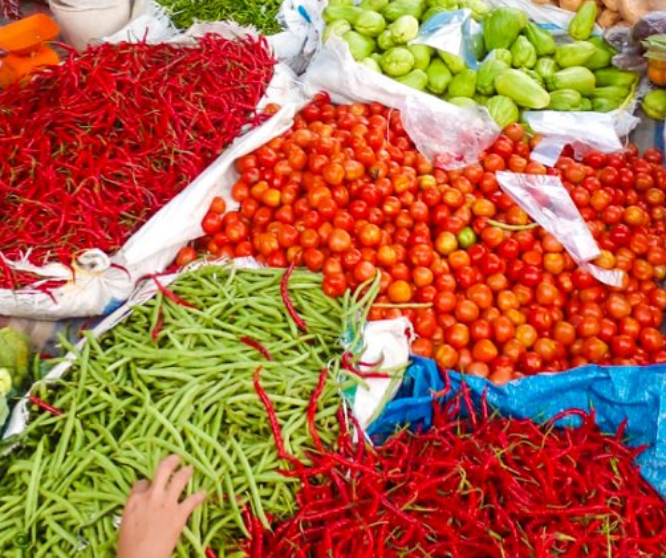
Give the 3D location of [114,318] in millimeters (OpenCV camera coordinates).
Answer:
(-732, 134, 2460)

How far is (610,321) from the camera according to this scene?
271cm

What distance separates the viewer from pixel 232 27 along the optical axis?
12.2ft

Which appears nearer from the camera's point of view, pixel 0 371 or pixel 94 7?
pixel 0 371

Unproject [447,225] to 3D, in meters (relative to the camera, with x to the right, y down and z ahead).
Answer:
(0.45, -0.21, 2.85)

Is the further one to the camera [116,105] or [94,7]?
[94,7]

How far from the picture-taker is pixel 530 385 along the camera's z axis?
2.41m

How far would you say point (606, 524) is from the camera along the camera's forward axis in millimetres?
2000

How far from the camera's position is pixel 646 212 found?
311 centimetres

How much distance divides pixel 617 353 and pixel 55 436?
1.90 m

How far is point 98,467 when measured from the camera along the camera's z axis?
6.62 ft

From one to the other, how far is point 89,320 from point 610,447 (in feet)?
6.05

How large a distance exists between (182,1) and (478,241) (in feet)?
7.65

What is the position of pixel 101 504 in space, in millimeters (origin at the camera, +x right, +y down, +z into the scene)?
(-607, 591, 1922)

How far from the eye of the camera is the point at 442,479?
203 cm

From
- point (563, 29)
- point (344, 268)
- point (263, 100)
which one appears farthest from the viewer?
point (563, 29)

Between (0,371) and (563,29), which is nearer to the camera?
(0,371)

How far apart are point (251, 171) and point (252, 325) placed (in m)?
0.83

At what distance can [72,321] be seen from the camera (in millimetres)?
2694

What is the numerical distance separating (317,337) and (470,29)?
7.36 ft

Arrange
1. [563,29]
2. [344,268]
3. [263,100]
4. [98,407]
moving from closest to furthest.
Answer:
1. [98,407]
2. [344,268]
3. [263,100]
4. [563,29]

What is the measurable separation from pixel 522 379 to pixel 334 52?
1.87 meters

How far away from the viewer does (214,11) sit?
13.1ft
